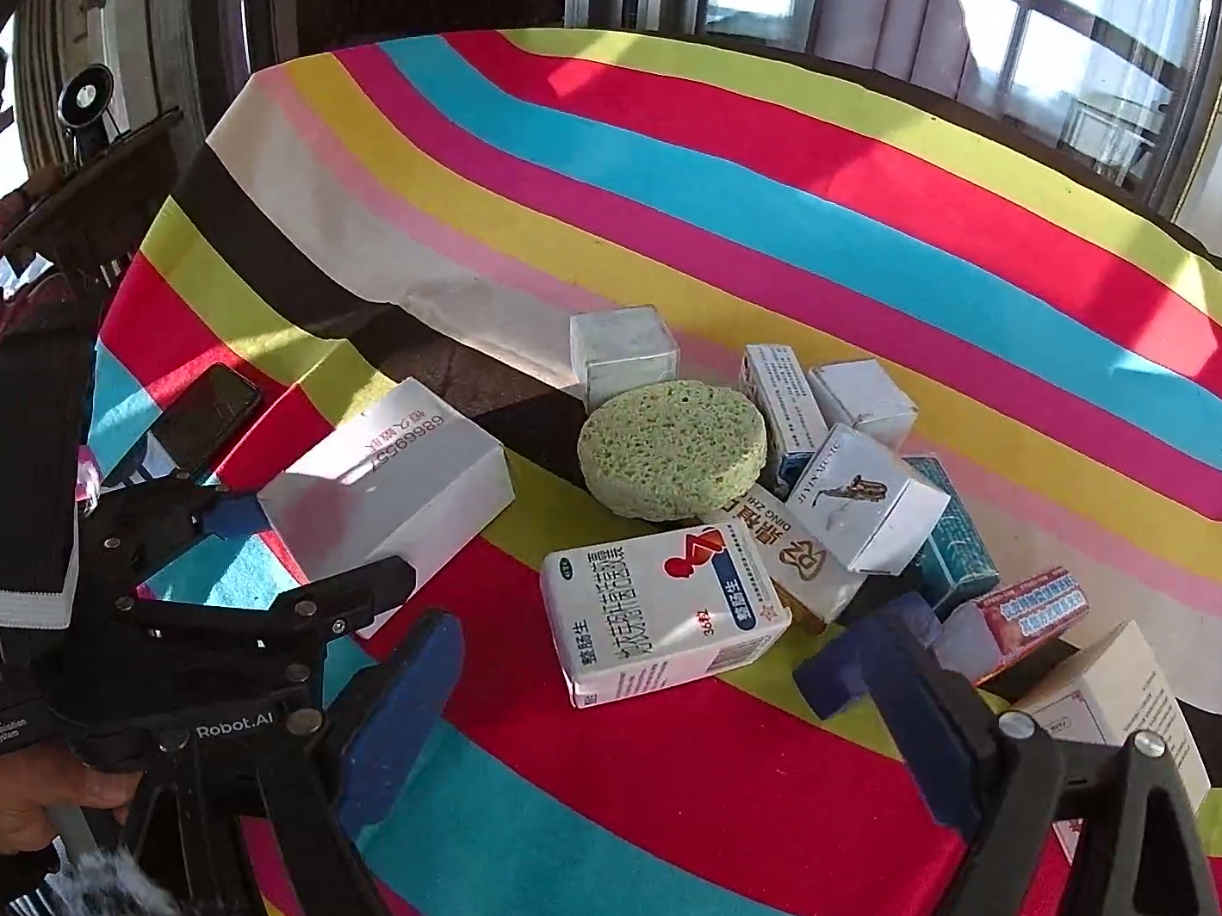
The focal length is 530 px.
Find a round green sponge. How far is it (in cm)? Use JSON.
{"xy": [661, 451], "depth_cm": 20.6}
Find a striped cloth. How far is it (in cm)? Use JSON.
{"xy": [709, 867], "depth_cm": 13.1}
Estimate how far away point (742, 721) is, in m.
0.17
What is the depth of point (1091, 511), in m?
0.23
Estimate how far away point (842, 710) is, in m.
0.16
